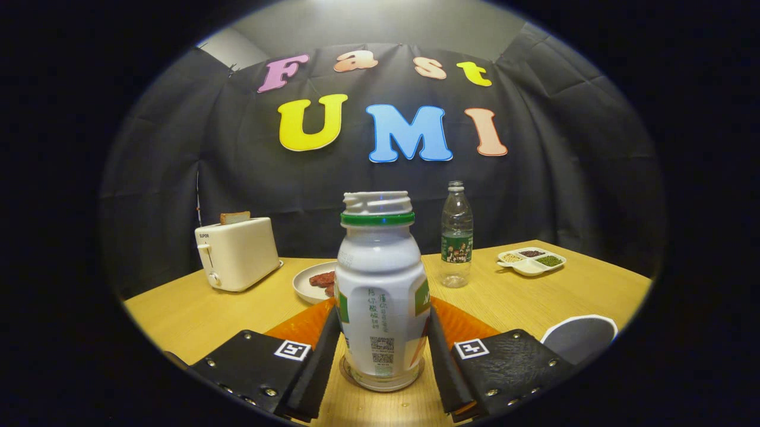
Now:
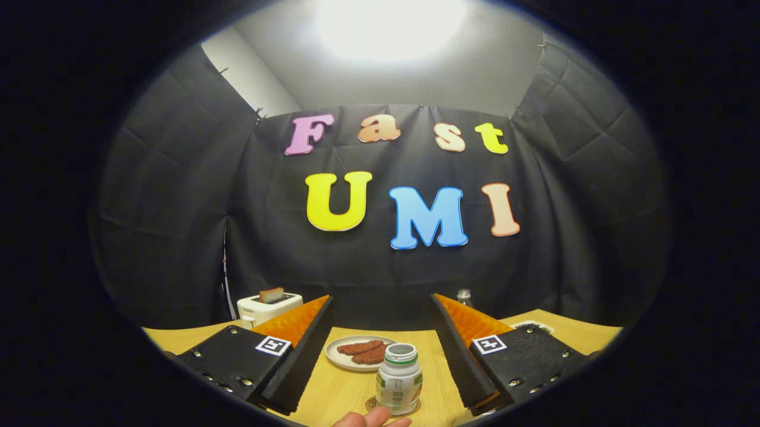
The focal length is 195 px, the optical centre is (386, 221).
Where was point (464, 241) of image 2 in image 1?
[449, 156]
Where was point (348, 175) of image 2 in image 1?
[322, 99]
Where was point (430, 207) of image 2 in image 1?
[410, 122]
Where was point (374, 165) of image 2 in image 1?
[350, 89]
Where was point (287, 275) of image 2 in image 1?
[258, 204]
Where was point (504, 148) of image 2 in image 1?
[488, 82]
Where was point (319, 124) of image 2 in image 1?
[294, 63]
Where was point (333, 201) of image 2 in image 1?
[307, 122]
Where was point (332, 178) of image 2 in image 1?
[306, 103]
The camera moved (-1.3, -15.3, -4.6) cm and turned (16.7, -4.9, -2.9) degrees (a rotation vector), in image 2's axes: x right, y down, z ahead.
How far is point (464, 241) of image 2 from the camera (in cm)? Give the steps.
In image 1: (449, 156)
Lens distortion: too large to triangulate
Depth by eye ≈ 74.8 cm
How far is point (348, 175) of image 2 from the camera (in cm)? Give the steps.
In image 1: (322, 99)
Lens distortion: too large to triangulate
Depth by eye ≈ 81.3 cm
